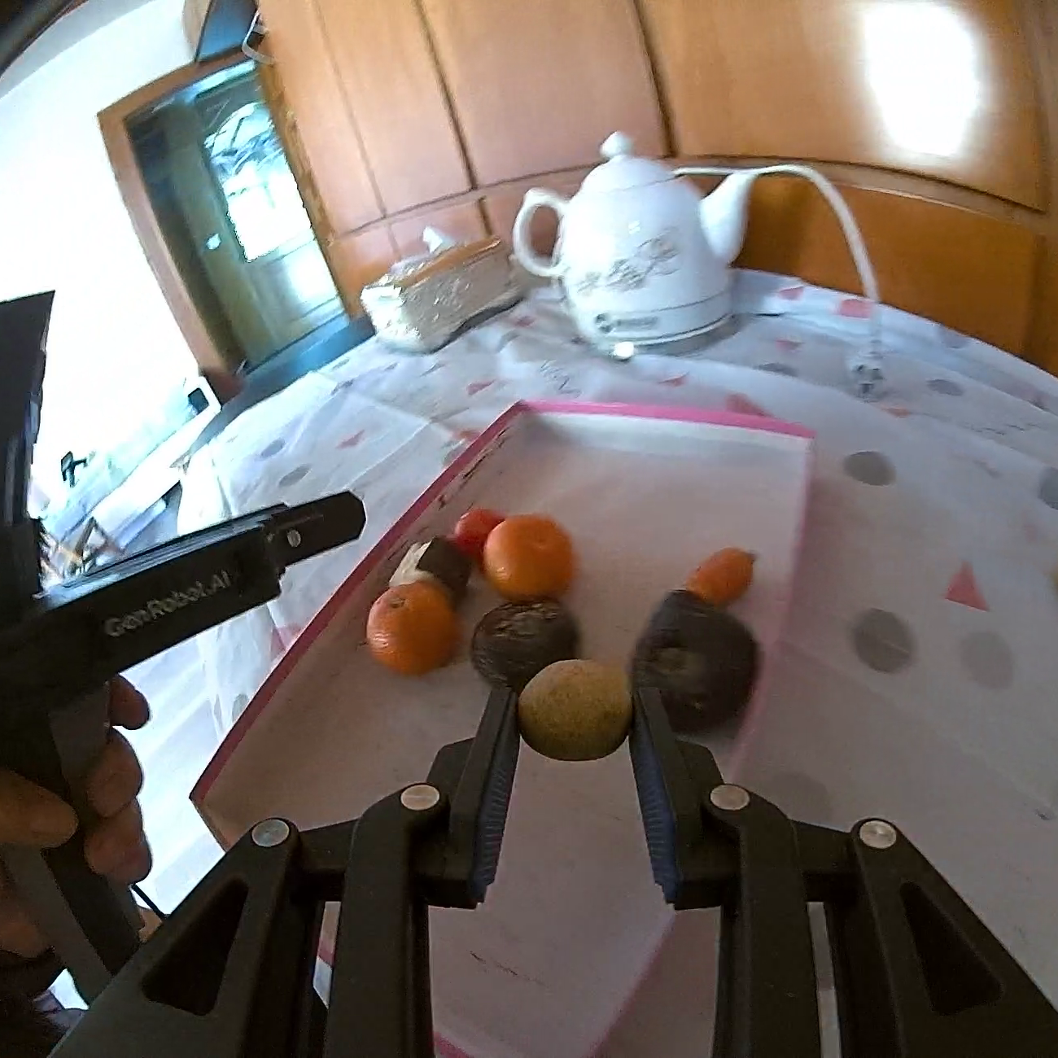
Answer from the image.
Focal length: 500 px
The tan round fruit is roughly 26 mm across.
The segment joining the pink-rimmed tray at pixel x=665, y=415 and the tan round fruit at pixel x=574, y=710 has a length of 209 mm.
